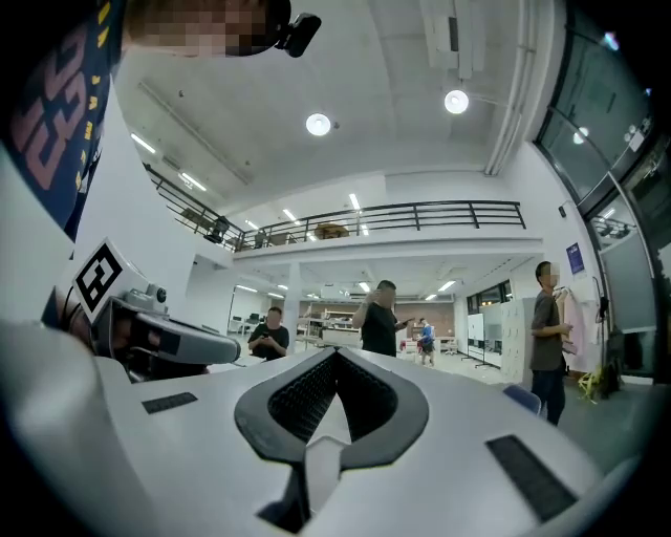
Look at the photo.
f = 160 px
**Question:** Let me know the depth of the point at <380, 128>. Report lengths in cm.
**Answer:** Roughly 323.0 centimetres from the viewpoint.

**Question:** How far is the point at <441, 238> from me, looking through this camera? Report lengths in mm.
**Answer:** It's about 2564 millimetres away.

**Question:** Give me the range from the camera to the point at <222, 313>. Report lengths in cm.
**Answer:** 476.1 centimetres.

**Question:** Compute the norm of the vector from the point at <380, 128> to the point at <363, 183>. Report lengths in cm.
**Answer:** That's roughly 166.2 centimetres.

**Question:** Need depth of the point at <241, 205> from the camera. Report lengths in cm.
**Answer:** Looks like 543.2 centimetres.

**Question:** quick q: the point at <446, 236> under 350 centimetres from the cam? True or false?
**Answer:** True.

